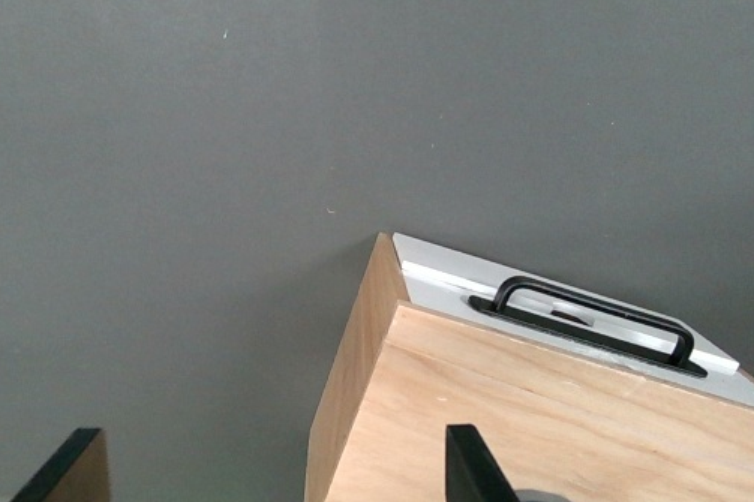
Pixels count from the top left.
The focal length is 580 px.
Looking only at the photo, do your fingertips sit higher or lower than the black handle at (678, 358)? lower
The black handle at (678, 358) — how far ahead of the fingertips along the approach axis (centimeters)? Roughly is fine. 30 cm
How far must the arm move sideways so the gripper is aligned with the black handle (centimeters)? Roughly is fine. 31 cm to the right
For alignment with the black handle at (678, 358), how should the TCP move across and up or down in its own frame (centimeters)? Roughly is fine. 31 cm to the right; 6 cm down
